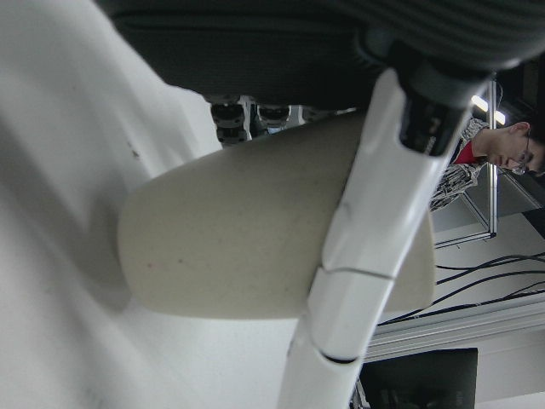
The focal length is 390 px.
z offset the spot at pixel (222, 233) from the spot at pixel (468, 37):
47 mm.
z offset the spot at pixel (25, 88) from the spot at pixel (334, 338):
40 mm.
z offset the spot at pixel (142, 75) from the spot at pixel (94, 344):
99 mm.
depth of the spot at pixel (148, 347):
171 mm.
